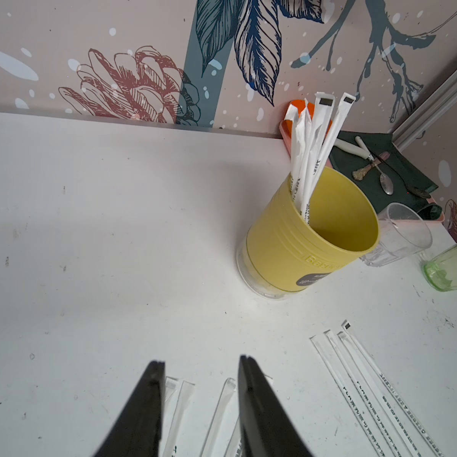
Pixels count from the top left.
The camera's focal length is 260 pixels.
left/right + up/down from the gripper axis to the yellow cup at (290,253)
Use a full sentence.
To center the yellow cup at (290,253) on the tool axis, the gripper moves 97 mm right and 68 mm down.
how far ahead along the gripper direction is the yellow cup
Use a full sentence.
Along the gripper's pointing direction, the yellow cup lies ahead of the fingertips by 178 mm.
